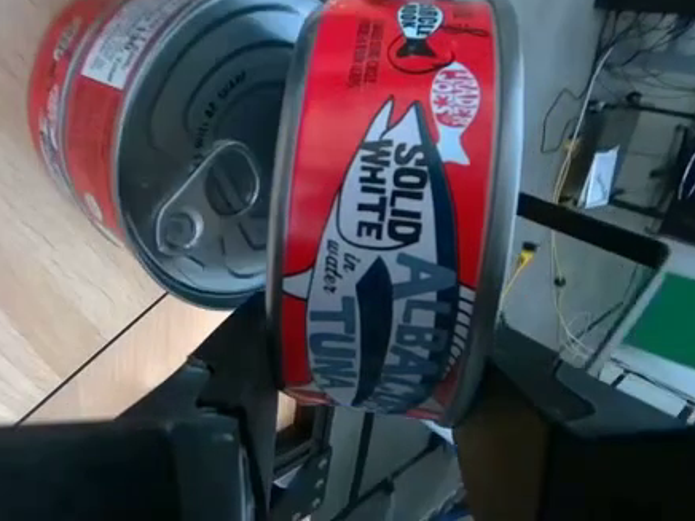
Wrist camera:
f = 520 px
Tell me how long the tin near 402,131 is, end to end. Answer: 6.9cm
Before I do anything, I need to know how wide the tin near 402,131 is. Answer: 3.4cm
